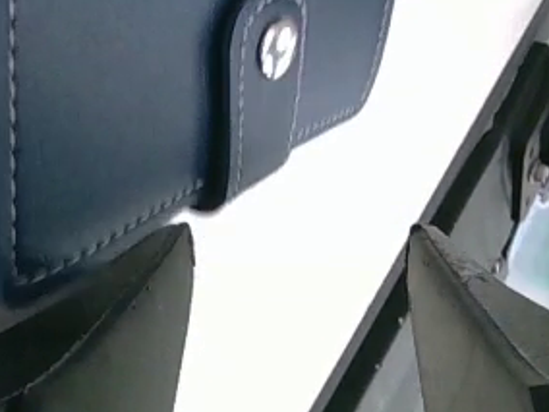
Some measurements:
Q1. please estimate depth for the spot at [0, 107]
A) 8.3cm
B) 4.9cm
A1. A) 8.3cm

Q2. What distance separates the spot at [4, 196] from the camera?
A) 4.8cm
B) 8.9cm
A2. B) 8.9cm

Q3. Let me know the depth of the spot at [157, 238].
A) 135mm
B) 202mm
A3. A) 135mm

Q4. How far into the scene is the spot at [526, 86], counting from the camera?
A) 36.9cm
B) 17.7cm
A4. A) 36.9cm

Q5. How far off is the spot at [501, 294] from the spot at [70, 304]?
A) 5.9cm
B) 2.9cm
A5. A) 5.9cm

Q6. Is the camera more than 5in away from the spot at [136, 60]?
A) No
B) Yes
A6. A) No

